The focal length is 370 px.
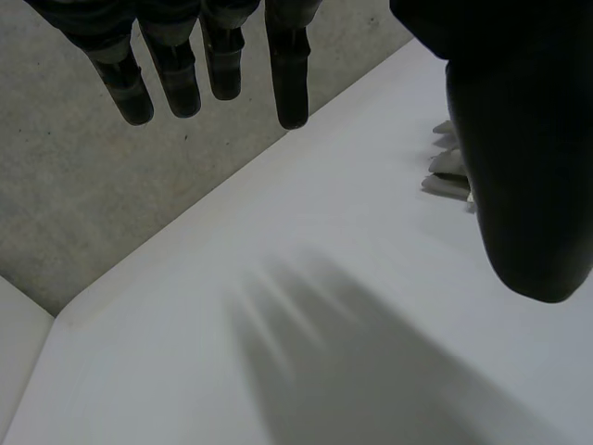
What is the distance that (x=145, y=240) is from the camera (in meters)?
0.635

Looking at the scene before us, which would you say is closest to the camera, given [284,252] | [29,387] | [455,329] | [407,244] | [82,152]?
[455,329]

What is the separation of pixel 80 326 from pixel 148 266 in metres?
0.116

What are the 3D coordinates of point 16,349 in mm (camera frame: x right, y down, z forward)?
(-362, 160, 465)

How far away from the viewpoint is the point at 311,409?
0.194 m

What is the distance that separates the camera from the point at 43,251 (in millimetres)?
579

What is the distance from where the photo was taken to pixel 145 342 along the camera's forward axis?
0.352 meters

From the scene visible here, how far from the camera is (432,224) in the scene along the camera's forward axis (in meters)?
0.257

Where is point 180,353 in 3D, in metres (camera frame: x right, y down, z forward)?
(-0.098, 0.107, 0.303)

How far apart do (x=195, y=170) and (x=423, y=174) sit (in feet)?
1.439

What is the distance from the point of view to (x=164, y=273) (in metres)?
0.466

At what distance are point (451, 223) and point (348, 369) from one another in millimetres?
120

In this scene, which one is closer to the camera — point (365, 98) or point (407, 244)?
point (407, 244)

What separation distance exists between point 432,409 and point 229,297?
0.695ft

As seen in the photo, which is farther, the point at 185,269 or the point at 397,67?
the point at 397,67

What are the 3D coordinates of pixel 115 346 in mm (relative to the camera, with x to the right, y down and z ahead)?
(-193, 128, 382)

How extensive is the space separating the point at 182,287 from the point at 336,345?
23.8 centimetres

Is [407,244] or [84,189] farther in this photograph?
[84,189]

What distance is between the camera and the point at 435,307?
7.95 inches

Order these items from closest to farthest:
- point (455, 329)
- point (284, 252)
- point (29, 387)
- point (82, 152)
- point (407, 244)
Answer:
point (455, 329)
point (407, 244)
point (284, 252)
point (29, 387)
point (82, 152)

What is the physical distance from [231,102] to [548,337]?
0.589 metres

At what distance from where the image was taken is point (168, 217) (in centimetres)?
64.0

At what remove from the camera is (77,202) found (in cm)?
58.0
